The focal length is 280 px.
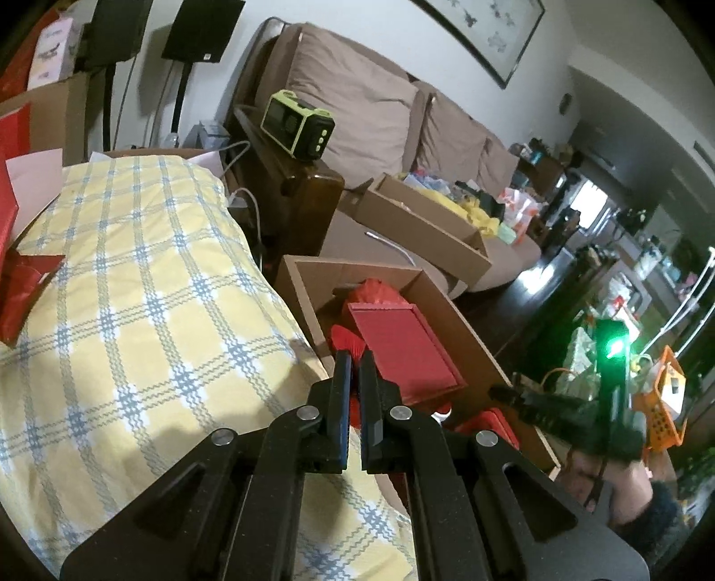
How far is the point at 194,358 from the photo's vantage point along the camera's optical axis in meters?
0.108

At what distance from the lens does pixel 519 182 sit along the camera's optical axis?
2044 millimetres

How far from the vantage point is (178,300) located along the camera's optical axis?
0.125 m

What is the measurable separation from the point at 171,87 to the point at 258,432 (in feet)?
3.371

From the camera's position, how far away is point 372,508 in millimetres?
87

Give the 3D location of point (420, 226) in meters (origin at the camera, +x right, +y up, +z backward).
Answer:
(0.156, 0.147, -0.637)

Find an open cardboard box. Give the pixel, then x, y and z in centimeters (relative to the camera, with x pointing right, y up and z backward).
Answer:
(464,339), at (15.9, -7.5, -37.3)

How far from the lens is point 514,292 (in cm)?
194.0

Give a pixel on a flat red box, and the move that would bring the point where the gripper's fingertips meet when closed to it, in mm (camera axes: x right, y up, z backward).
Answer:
(399, 349), offset (43, -25, -130)

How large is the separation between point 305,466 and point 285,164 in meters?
0.404

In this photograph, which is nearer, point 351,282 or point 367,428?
point 367,428

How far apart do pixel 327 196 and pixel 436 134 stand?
37.84 inches

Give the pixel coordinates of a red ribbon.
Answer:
(349, 344)

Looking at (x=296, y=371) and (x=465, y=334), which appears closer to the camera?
(x=296, y=371)

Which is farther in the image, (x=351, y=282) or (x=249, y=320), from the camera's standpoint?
(x=351, y=282)

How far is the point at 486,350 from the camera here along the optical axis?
0.348 metres

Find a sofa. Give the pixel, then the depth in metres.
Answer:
[380,116], 0.796 metres

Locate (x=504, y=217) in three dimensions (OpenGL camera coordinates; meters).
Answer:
(0.725, 0.342, -1.173)

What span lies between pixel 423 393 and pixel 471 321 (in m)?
1.279

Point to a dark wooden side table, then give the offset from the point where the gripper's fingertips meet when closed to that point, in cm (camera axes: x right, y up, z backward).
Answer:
(294, 196), offset (-8.5, 16.3, -23.9)

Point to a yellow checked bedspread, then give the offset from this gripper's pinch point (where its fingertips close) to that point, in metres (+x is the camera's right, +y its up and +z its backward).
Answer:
[133,286], offset (-0.122, 0.036, 0.014)

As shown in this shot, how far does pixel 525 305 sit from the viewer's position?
1.886m

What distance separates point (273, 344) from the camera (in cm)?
13.4
